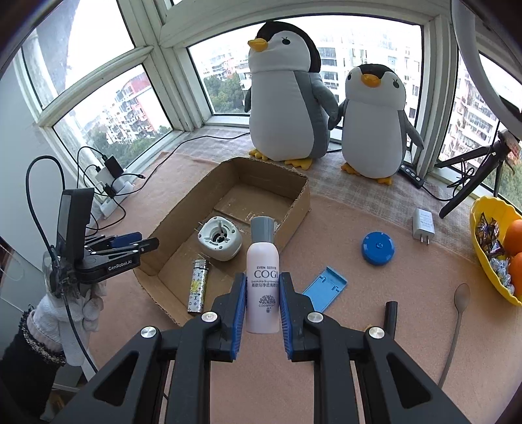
Query: Teleop here, how wide is the bottle at 263,284 so I can set the jaws?
Result: Around 0.019 metres, I'd say.
Query: Distance from camera: which is greater, the box at 294,209 or the bottle at 263,284?
Result: The box is the farther one.
